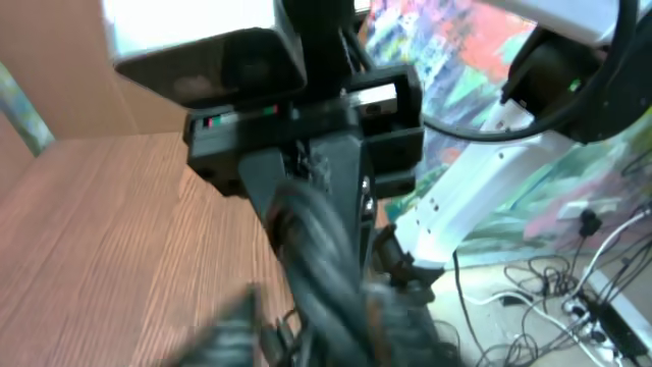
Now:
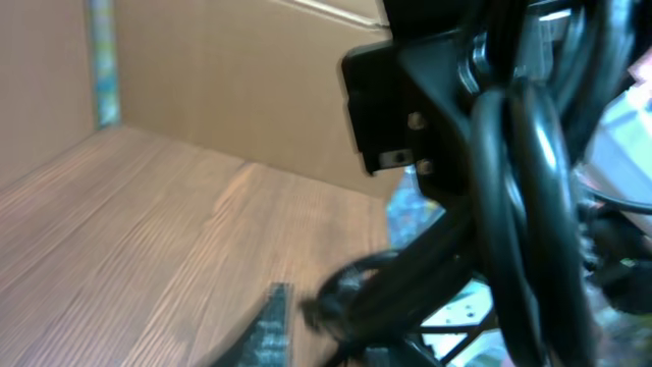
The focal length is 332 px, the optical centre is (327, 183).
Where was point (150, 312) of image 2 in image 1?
[142, 312]
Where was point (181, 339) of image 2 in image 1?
[180, 327]
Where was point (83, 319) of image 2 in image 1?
[78, 342]
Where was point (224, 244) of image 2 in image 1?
[199, 222]
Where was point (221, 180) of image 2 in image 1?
[179, 160]
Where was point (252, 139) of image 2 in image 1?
hidden
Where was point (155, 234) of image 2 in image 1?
[126, 238]
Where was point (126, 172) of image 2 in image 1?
[80, 187]
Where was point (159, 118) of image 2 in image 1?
[93, 120]
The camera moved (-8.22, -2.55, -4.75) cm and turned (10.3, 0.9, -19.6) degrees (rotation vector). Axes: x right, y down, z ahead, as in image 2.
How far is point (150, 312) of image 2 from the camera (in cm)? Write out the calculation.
In image 1: (142, 312)
Lens distortion: small
Corrected for the turn = (142, 312) rotated by (-10.3, -0.9, 19.6) degrees = (75, 307)
Shift in x = 75 − 150 = -75 px
Pixels from centre = 75 − 327 = -252 px
Depth = (focal length × move right − pixels from centre × move ahead) ÷ shift = (332 × (-8.22) − (-252) × (-4.75)) ÷ (-75) = (-2729.04 − 1197) ÷ (-75) = -3926.04 ÷ (-75) = 52.3 cm
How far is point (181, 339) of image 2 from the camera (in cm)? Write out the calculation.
In image 1: (180, 327)
Lens distortion: small
Corrected for the turn = (180, 327) rotated by (-10.3, -0.9, 19.6) degrees = (106, 338)
Shift in x = 106 − 181 = -75 px
Pixels from centre = 106 − 327 = -221 px
Depth = (focal length × move right − pixels from centre × move ahead) ÷ shift = (332 × (-8.22) − (-221) × (-4.75)) ÷ (-75) = (-2729.04 − 1049.75) ÷ (-75) = -3778.79 ÷ (-75) = 50.4 cm
